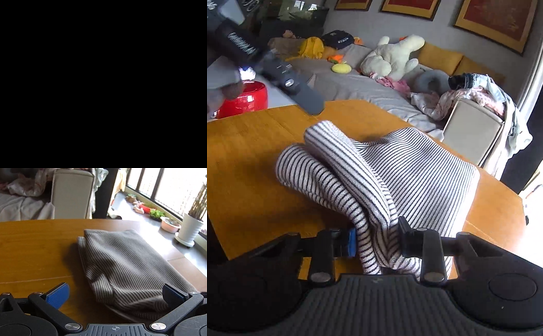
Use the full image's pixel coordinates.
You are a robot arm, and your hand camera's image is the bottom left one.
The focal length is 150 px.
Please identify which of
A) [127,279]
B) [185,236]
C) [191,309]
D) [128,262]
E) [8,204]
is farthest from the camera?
[185,236]

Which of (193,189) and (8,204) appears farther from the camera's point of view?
(193,189)

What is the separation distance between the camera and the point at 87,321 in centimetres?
20.6

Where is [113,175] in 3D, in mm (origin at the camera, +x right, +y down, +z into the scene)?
(86, -751, 1307)

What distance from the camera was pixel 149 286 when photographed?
9.76 inches

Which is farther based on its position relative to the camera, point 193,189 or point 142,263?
point 193,189

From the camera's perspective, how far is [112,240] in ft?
1.102

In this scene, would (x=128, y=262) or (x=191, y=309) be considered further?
(x=128, y=262)

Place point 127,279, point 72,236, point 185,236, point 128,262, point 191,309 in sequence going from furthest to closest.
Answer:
1. point 185,236
2. point 72,236
3. point 128,262
4. point 127,279
5. point 191,309

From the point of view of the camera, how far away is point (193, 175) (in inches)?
74.16

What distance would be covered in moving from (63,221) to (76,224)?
48 mm

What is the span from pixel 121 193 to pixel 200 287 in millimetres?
3746

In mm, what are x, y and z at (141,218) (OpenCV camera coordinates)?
(616, -547, 2315)

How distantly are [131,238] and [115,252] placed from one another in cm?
8.0

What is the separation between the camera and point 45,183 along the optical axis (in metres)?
0.770

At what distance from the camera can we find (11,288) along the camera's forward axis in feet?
0.712

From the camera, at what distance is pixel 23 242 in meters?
0.331

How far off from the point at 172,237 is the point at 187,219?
0.380 metres

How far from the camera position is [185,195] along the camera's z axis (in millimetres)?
2142

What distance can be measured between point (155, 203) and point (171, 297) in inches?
116.85

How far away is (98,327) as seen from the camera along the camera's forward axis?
0.062 metres

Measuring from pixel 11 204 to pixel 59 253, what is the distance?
652 mm

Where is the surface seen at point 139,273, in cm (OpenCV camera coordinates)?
(6.9, 4.1, 26.9)
